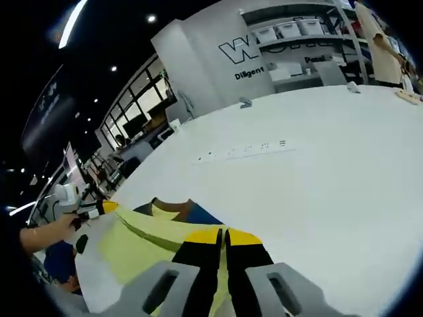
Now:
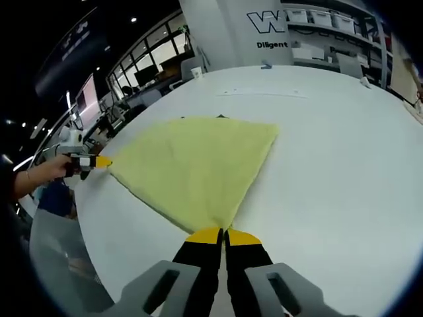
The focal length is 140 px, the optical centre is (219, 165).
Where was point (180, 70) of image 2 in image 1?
[166, 118]
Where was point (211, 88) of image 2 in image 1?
[186, 151]
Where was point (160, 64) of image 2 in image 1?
[148, 112]
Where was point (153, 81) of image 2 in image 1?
[141, 133]
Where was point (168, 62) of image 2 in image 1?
[154, 110]
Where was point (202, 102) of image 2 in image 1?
[175, 177]
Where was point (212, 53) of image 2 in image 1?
[194, 95]
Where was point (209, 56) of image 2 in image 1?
[192, 98]
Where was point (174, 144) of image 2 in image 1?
[143, 252]
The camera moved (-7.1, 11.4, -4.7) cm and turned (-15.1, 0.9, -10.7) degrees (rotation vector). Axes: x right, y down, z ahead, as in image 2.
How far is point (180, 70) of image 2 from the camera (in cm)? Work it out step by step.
Match in image 1: (166, 118)
Lens distortion: too large to triangulate
Depth by eye ≈ 195.1 cm
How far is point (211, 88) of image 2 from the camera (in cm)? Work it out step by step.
Match in image 1: (186, 151)
Lens distortion: too large to triangulate
Depth by eye ≈ 52.3 cm
